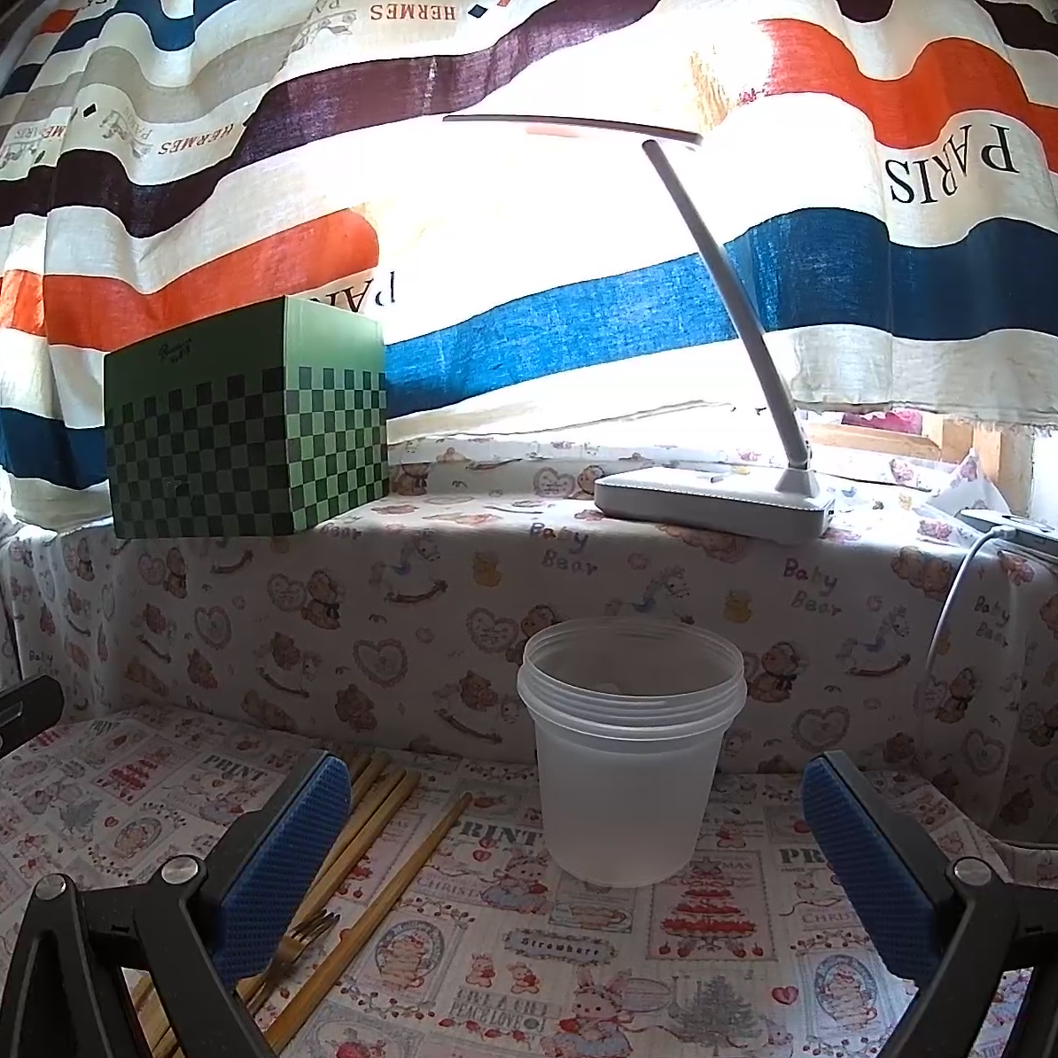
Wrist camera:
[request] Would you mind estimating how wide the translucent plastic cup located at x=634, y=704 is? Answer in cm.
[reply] approximately 7.5 cm
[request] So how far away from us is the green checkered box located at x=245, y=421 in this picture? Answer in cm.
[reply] approximately 24.7 cm
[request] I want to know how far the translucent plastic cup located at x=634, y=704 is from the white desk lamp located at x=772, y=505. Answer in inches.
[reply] approximately 5.0 in
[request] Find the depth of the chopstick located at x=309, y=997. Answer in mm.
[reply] approximately 146 mm
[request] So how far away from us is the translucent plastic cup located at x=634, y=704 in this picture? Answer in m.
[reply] approximately 0.189 m
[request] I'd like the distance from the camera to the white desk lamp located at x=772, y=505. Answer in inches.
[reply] approximately 9.9 in
